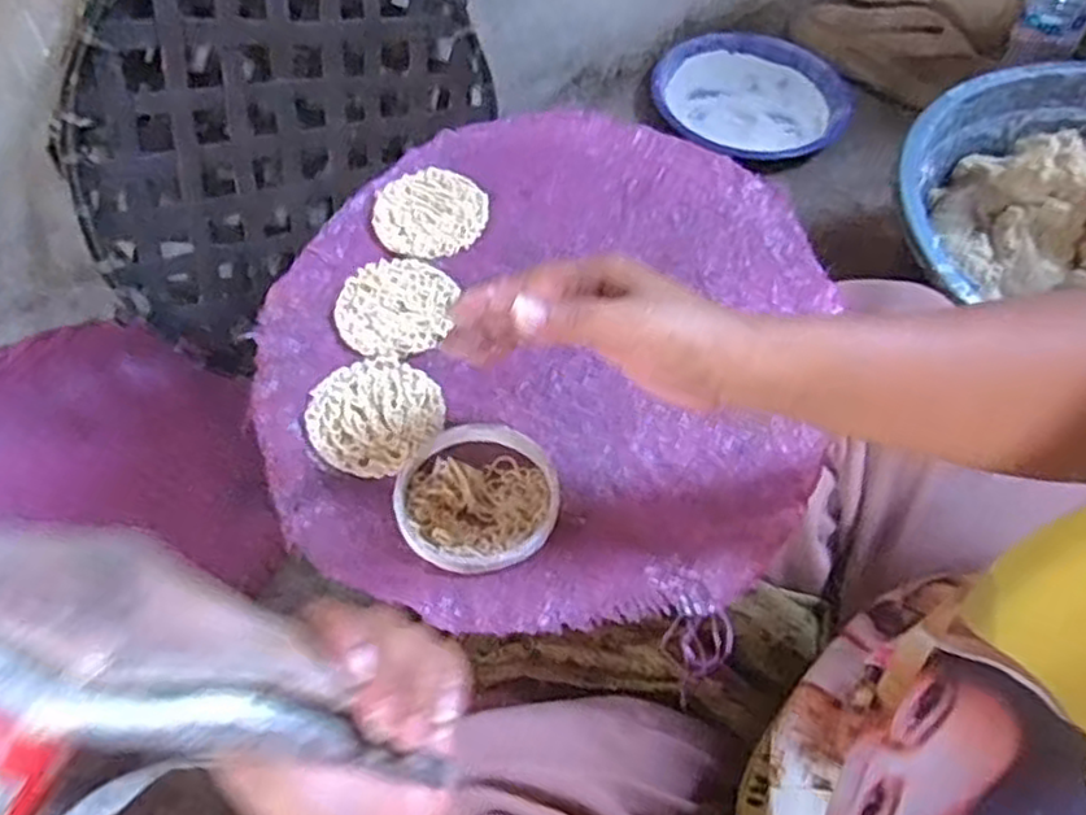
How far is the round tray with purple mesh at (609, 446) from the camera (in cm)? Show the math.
Endpoints: (260, 309), (836, 305)
True span ≈ 35.8 cm
Span in the image = √((836 - 260)² + (309 - 305)²) = 576 px
Focal length ≈ 860 px
Distance = focal length · true span / span in the image = 860 · 35.8 / 576 = 53.5 cm
